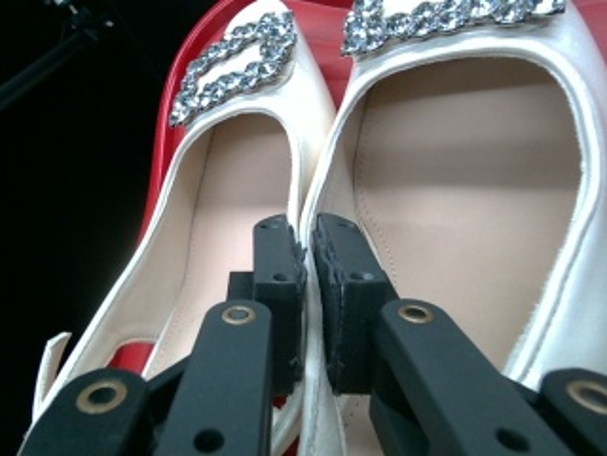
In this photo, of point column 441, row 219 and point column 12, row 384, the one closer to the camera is point column 441, row 219.
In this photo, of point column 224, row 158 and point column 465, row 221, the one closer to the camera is point column 465, row 221.
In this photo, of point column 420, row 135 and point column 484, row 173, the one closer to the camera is point column 484, row 173.
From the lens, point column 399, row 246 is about 140 mm away.
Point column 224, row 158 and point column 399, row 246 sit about 79 mm from each other.
